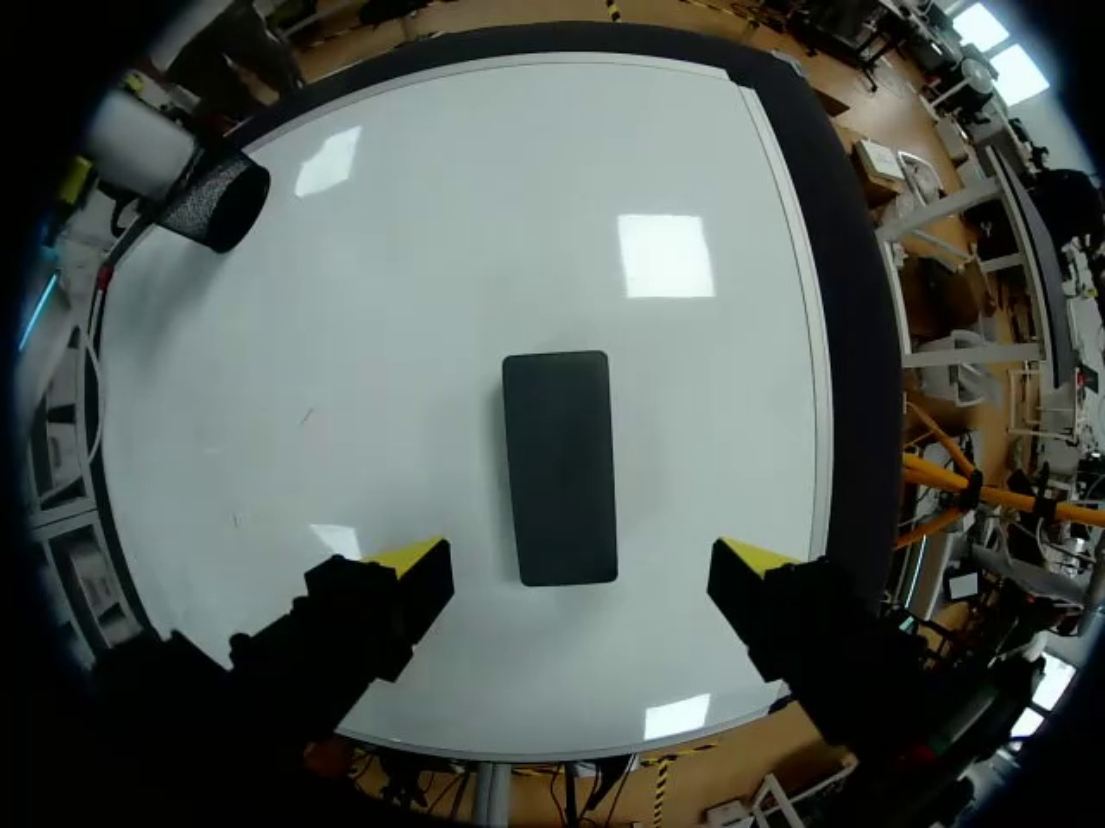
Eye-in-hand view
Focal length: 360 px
> For a two-finger grasp, how wide is the eraser seen at column 561, row 452?
It measures about 46 mm.
